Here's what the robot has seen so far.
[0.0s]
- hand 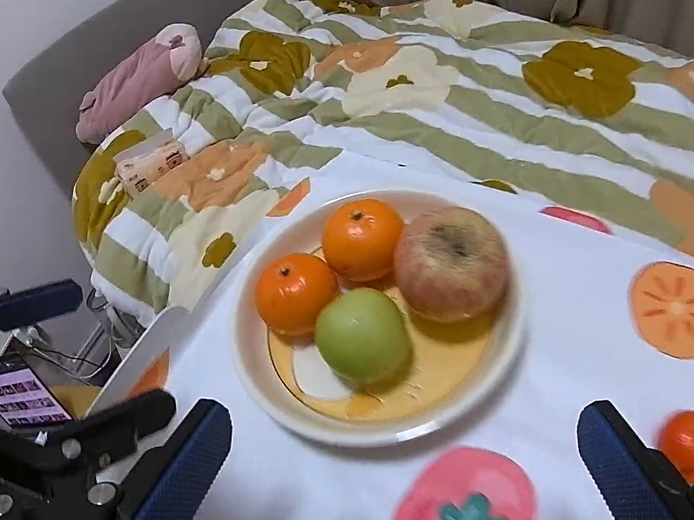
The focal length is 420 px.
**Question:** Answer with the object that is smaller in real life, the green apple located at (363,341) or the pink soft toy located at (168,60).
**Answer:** green apple

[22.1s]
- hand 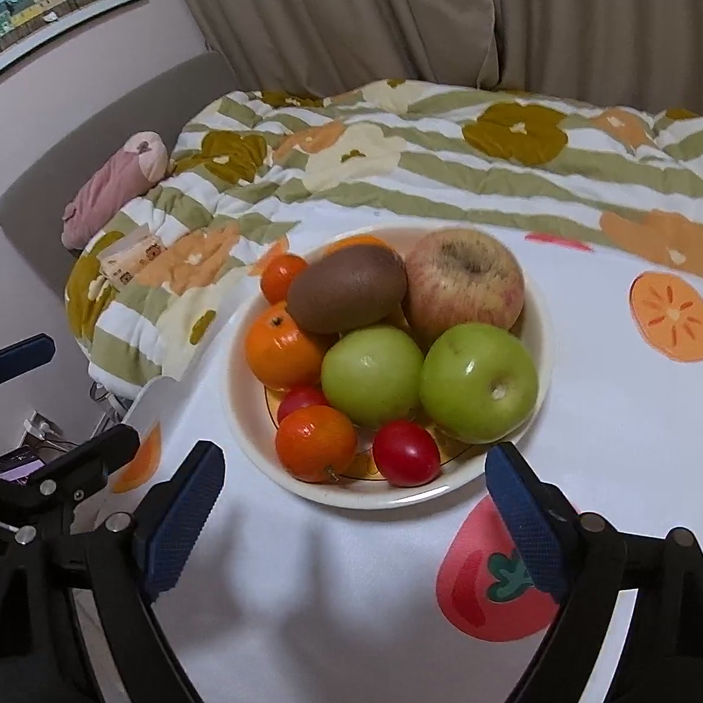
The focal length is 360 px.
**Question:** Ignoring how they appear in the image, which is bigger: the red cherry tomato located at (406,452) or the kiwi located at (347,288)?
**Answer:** kiwi

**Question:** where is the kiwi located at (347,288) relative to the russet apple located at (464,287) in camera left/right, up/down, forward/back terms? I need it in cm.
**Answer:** left 5.6, then down 0.1, then forward 0.3

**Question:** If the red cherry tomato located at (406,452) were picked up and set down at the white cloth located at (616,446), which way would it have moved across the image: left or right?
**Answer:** right

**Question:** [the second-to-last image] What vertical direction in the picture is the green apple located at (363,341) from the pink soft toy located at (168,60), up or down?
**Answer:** down

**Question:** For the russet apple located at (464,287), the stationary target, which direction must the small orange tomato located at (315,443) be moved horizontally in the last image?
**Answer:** right

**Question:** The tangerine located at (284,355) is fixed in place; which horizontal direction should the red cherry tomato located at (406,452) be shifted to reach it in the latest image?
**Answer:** left

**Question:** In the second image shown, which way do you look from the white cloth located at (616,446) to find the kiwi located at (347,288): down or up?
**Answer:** up

